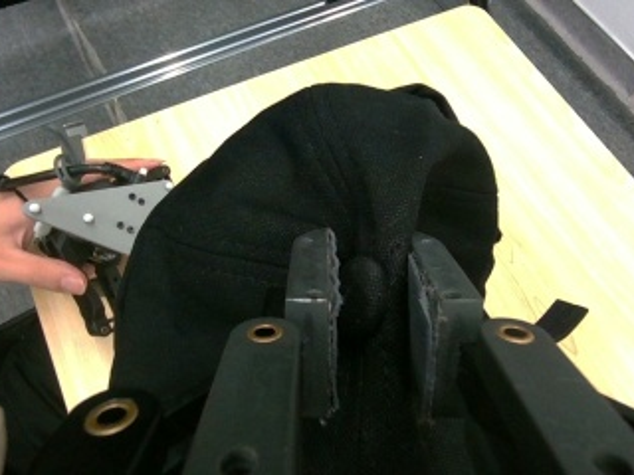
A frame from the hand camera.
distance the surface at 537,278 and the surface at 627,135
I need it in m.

1.155 m

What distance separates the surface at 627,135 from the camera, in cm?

125.5 cm

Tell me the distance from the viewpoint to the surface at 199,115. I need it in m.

0.462 m

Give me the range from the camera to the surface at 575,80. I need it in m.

1.330 m

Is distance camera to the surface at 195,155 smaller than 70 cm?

Yes

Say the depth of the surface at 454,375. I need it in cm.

7.8 cm

